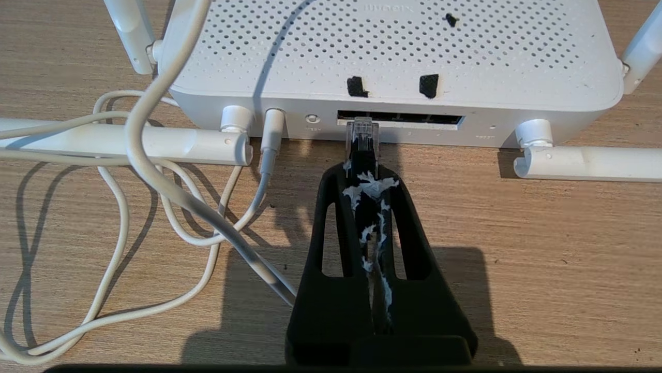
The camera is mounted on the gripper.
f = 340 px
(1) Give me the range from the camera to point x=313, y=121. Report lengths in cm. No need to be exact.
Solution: roughly 15 centimetres
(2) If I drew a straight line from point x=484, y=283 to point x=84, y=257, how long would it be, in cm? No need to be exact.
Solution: roughly 17 centimetres
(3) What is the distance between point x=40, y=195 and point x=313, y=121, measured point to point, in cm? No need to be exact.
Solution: roughly 13 centimetres
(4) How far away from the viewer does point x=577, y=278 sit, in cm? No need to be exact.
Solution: roughly 14 centimetres
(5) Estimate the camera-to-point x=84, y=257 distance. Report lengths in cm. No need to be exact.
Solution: roughly 15 centimetres
